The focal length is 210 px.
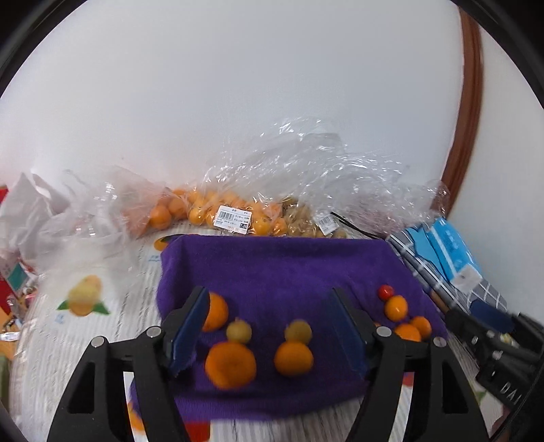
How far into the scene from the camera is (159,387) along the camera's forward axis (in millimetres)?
46

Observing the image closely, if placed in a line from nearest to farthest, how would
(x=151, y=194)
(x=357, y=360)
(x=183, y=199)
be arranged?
1. (x=357, y=360)
2. (x=151, y=194)
3. (x=183, y=199)

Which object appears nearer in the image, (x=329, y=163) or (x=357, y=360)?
(x=357, y=360)

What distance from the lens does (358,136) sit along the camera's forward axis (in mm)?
394

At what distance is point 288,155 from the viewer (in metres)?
0.374

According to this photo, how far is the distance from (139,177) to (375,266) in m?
0.376

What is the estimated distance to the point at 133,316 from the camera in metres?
0.187

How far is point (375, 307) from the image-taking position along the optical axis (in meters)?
0.242

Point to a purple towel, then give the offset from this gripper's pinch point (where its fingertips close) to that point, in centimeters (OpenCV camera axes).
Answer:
(282, 268), offset (1.9, 1.0, 15.5)

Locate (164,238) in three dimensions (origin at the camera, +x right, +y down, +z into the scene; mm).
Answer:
(-164, 4, 298)

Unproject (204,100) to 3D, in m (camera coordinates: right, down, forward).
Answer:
(-0.118, -0.246, 0.308)

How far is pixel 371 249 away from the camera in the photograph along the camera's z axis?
0.313 metres

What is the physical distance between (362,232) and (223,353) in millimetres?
312

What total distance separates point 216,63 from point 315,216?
334 millimetres

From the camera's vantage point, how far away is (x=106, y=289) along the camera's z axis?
202 mm

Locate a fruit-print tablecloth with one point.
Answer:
(85,299)

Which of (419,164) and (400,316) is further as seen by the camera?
(419,164)

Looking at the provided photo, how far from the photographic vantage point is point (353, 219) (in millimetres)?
368

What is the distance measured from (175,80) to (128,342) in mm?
403
